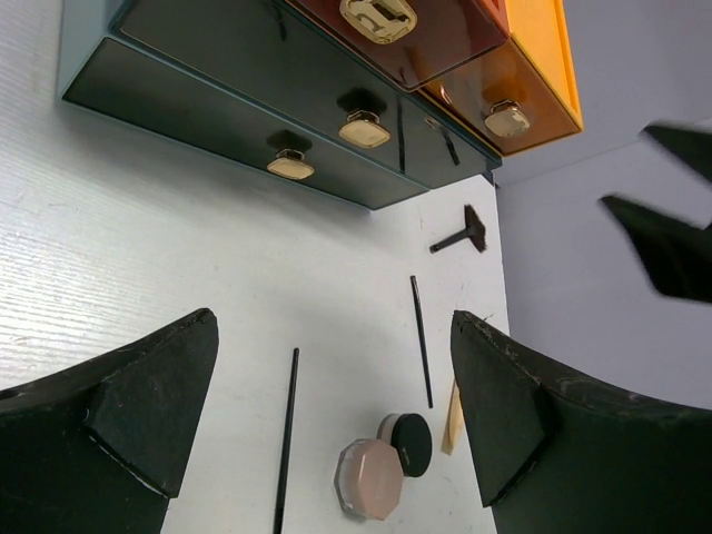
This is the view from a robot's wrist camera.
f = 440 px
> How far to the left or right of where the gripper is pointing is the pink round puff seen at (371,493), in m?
Right by 0.026 m
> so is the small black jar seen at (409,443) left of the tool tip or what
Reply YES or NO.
NO
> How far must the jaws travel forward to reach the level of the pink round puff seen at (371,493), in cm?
0.8 cm
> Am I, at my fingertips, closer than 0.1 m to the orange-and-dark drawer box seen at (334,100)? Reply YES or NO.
NO
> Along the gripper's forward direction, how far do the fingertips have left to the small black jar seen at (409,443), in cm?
6.1 cm
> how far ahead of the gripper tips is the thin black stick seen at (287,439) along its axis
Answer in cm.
3.6 cm
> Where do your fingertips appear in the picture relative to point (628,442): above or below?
Above
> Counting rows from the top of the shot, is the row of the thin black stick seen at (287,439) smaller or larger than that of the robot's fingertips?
Larger
